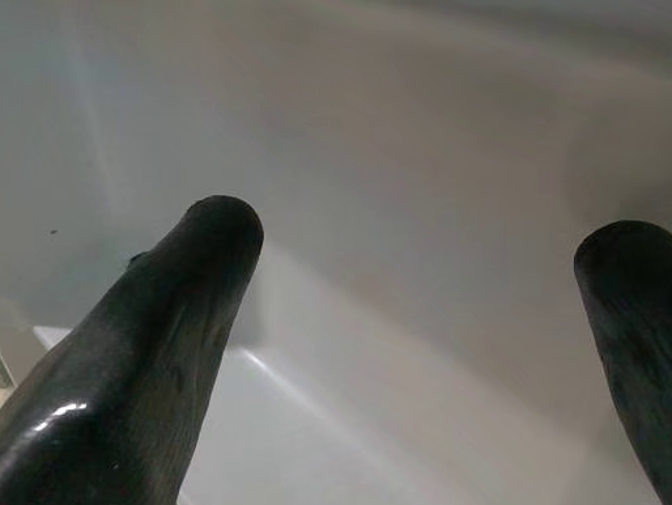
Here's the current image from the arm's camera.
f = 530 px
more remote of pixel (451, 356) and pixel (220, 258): pixel (451, 356)
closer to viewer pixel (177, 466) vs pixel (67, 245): pixel (177, 466)
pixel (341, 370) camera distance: 21 cm
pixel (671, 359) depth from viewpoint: 7 cm
